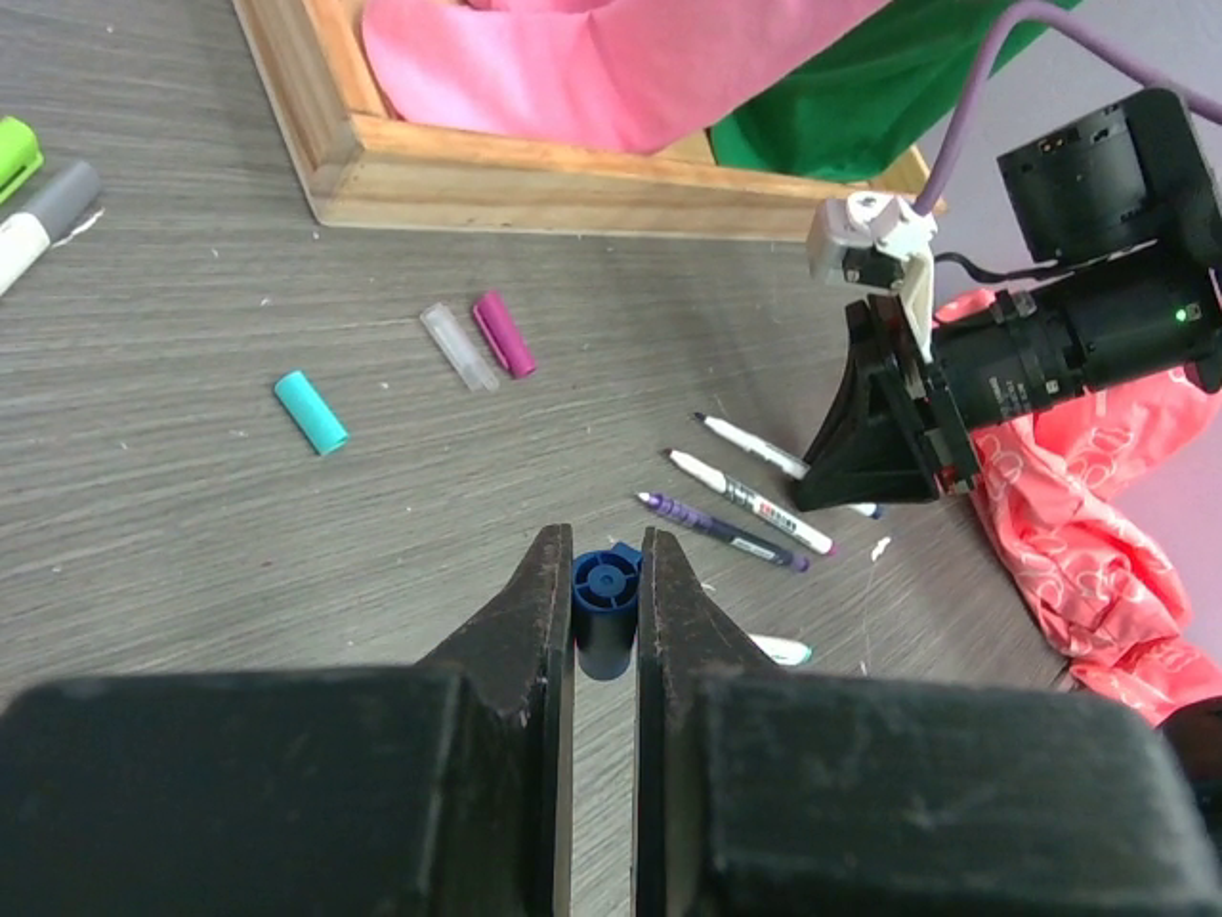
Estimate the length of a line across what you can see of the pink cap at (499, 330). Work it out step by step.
Physical span ~ 4.1 cm
Edges: (482, 297), (524, 376)
Span in the image = sqrt((524 - 482)**2 + (376 - 297)**2) = 89 px
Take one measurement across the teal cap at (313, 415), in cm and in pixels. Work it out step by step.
Physical span ~ 3.2 cm
Edges: (284, 376), (337, 448)
Span in the image = sqrt((337 - 284)**2 + (448 - 376)**2) = 89 px
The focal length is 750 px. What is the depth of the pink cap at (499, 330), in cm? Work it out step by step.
Depth = focal length * physical span / span in the image = 750 * 4.1 / 89 = 34.6 cm
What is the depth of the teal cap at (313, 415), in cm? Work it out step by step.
Depth = focal length * physical span / span in the image = 750 * 3.2 / 89 = 27.0 cm
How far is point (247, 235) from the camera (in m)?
0.29
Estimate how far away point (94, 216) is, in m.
0.26
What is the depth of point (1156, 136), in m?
0.30
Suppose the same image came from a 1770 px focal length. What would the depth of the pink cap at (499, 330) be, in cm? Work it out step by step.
Depth = focal length * physical span / span in the image = 1770 * 4.1 / 89 = 81.5 cm
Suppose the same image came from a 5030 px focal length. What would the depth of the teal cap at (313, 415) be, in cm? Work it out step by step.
Depth = focal length * physical span / span in the image = 5030 * 3.2 / 89 = 180.9 cm
